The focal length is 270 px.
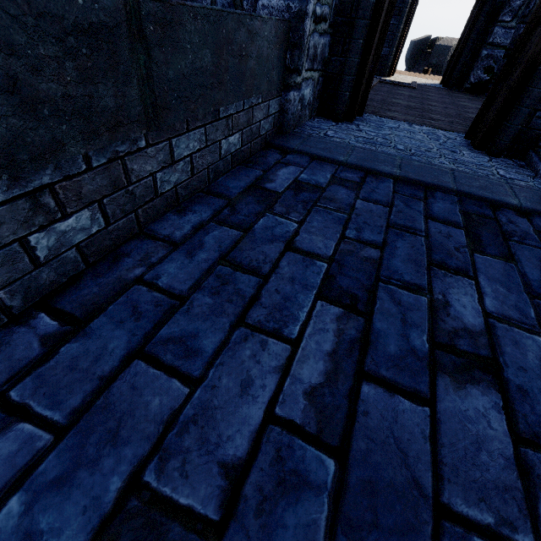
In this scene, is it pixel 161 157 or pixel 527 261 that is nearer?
pixel 161 157

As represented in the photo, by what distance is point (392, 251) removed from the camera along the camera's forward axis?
5.80 ft

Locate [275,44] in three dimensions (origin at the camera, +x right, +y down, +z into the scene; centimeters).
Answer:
(5, -202, 242)

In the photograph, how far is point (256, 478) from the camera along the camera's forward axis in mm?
828

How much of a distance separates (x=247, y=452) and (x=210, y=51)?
7.02 feet

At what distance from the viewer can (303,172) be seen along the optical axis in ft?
8.41

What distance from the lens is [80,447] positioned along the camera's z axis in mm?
833

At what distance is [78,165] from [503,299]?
2286mm

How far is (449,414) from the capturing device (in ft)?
3.39

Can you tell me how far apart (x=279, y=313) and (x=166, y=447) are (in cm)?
68

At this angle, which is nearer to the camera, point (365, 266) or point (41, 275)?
point (41, 275)

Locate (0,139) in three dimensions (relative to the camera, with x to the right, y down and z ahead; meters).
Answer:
(-0.90, -0.44, 0.90)

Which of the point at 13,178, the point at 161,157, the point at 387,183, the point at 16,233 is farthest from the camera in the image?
the point at 387,183

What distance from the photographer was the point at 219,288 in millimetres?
1361

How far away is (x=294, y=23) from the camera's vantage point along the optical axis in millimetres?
2561

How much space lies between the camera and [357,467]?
87cm

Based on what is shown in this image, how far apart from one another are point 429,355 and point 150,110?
1832 millimetres

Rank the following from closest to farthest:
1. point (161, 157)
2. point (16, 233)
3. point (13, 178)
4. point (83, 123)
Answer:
point (13, 178), point (16, 233), point (83, 123), point (161, 157)

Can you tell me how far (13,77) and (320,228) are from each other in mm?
1598

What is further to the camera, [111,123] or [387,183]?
[387,183]

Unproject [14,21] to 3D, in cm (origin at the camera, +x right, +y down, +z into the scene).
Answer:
(-79, -77, 84)

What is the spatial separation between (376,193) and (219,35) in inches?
64.6

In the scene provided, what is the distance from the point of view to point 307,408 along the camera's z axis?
100cm
